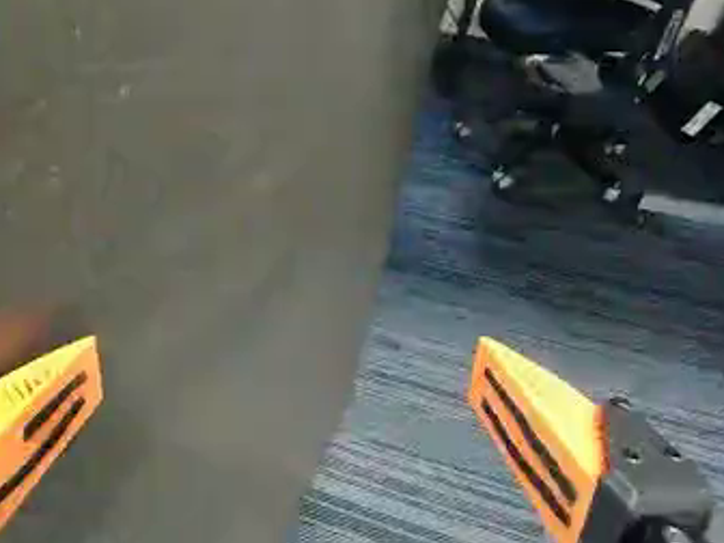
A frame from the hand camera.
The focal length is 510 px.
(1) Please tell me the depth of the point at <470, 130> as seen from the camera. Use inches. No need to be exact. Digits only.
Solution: 85
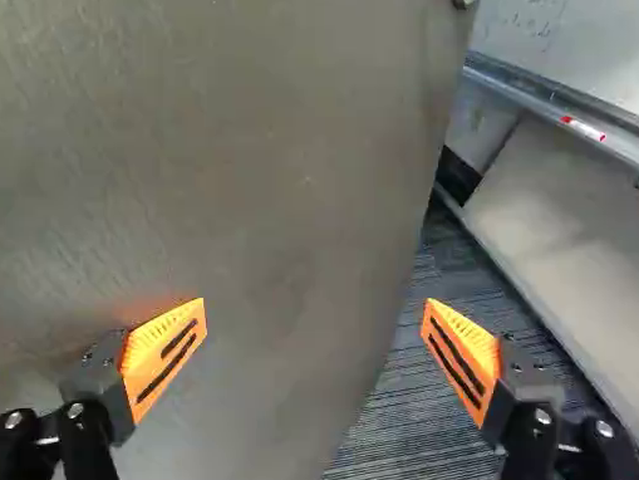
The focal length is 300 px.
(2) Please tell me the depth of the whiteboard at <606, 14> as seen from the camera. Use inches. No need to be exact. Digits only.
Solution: 27
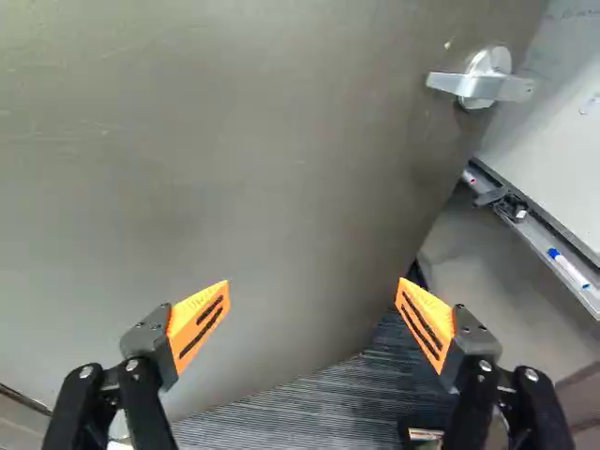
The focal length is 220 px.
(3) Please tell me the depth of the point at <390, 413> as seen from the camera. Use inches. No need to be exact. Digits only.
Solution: 32
